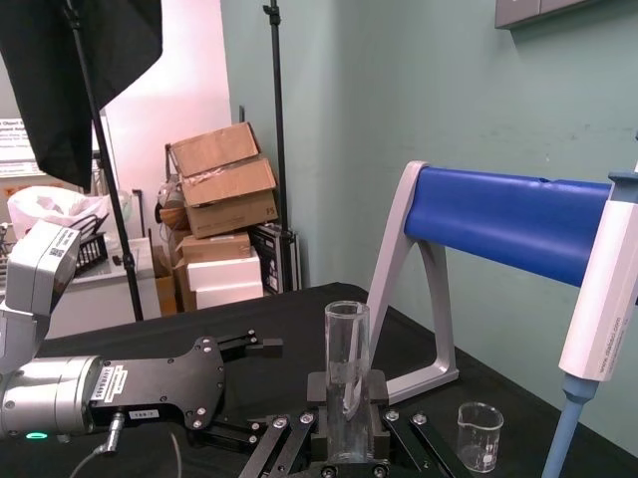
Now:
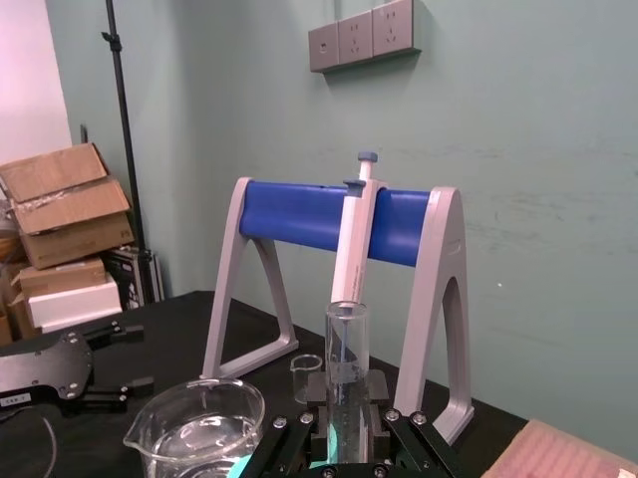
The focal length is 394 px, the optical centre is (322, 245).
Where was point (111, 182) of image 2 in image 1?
[261, 160]
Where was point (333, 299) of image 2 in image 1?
[566, 369]
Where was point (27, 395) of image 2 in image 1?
[155, 412]
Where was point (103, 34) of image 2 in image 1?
[264, 7]
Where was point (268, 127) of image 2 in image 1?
[430, 102]
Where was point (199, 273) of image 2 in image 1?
[339, 258]
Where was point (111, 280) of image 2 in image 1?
[255, 254]
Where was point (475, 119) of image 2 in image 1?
out of view
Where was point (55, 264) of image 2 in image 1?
[210, 235]
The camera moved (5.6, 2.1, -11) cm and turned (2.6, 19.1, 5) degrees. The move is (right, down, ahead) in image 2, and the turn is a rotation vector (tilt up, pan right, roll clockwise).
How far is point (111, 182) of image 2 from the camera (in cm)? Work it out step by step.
Same point in image 1: (261, 160)
Lens distortion: small
Corrected for the turn = (261, 160) rotated by (-2.6, -19.1, -5) degrees = (107, 182)
Shift in x = 107 - 111 = -4 px, too small to triangulate
Estimated depth ≈ 171.7 cm
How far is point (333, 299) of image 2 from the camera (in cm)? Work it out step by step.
Same point in image 1: (566, 369)
Lens distortion: small
Corrected for the turn = (566, 369) rotated by (-2.6, -19.1, -5) degrees = (422, 357)
Shift in x = 422 - 333 = 89 px
Pixels from centre = 422 - 322 = 100 px
Depth = (focal length * move right - pixels from centre * move ahead) / shift = (394 * 5.6 - 100 * (-11)) / 89 = (2206.4 - (-1100)) / 89 = 3306.4 / 89 = 37.2 cm
